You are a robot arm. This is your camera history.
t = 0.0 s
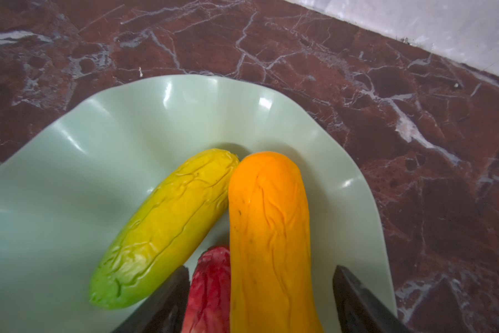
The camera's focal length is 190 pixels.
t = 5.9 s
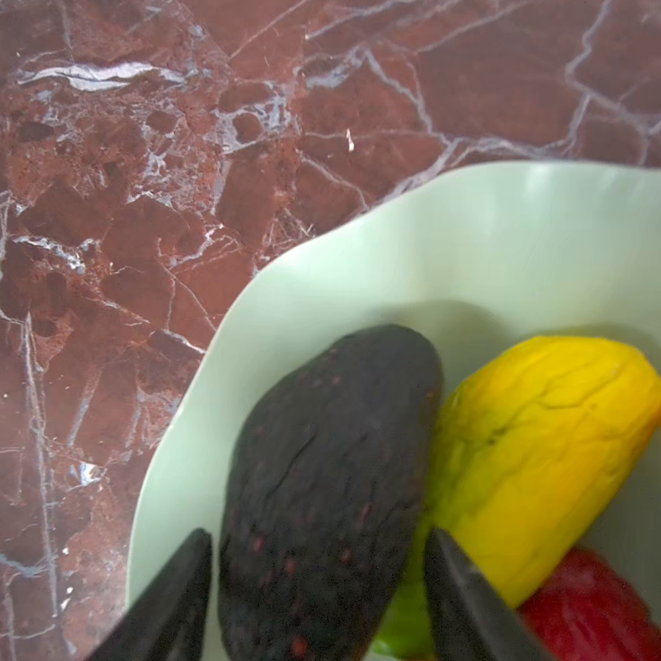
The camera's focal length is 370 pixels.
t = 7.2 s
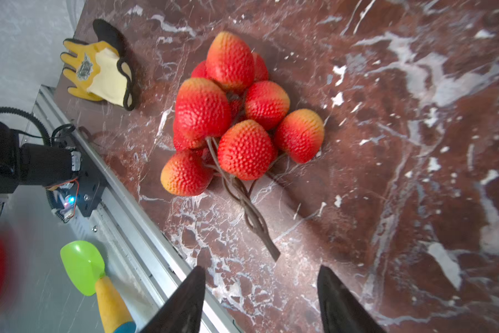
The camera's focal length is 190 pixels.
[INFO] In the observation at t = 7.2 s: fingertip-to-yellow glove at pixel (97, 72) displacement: left 25 cm, up 8 cm, forward 27 cm
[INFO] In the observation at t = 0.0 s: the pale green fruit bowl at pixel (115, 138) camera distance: 13 cm
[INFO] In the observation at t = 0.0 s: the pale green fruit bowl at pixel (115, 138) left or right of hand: left
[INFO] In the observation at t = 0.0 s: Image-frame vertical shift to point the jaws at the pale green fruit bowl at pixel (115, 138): up
